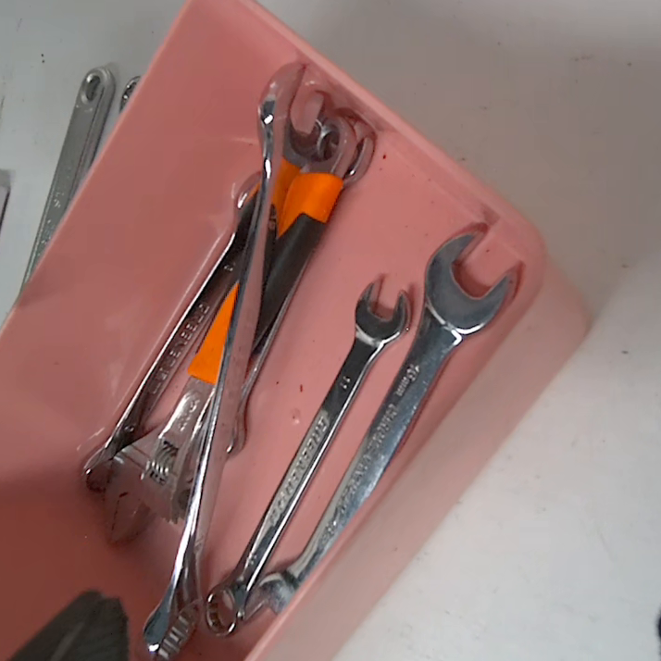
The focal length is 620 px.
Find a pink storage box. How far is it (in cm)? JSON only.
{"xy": [10, 520], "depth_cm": 27.4}
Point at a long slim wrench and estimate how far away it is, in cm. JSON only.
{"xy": [374, 331], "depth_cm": 24.2}
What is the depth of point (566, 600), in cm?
19.6
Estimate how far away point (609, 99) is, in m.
0.215
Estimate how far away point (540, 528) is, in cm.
20.4
